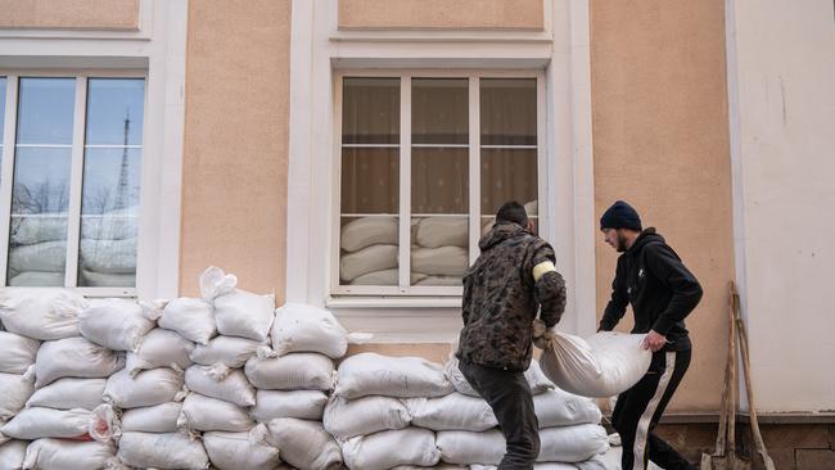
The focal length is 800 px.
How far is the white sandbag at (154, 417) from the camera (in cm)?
499.2
